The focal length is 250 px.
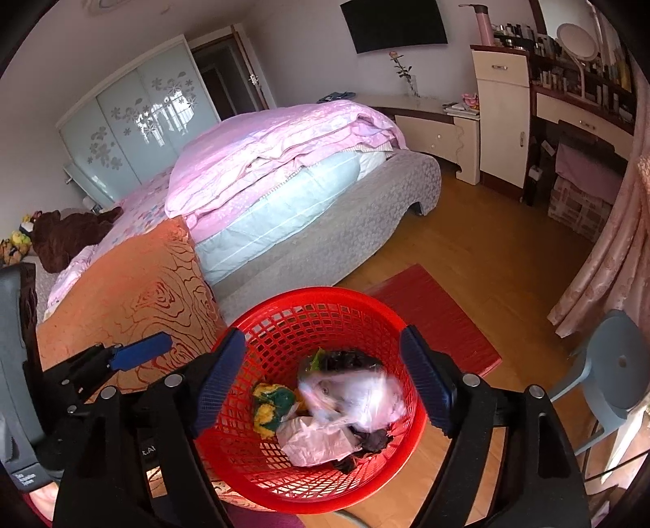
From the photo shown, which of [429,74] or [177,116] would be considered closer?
[429,74]

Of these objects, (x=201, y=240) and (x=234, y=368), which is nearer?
(x=234, y=368)

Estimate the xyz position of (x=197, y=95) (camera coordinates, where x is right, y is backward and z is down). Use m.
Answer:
(-1.766, -2.573, -2.420)

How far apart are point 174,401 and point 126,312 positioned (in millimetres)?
269

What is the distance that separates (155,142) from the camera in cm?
264.8

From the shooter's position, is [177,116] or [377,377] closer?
[377,377]

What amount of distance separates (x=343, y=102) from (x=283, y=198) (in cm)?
46.4

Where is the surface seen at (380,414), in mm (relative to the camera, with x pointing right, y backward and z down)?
(54, -201, 138)

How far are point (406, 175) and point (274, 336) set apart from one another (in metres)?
0.841

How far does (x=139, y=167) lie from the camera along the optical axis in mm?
2693

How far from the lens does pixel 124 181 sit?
8.642ft

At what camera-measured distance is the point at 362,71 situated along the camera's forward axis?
1.731m

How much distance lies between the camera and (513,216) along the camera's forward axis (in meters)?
0.931

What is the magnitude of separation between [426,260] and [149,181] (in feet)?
7.956

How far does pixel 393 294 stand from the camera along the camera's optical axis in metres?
0.435

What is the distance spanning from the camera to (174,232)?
39.1 cm

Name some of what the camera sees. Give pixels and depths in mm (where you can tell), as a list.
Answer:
- silvery printed wrapper (349, 394): 224 mm
- red mat (439, 317): 378 mm
- red mesh basket (284, 321)
- grey-blue stool (618, 366)

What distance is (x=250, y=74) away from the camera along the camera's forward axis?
2791 millimetres
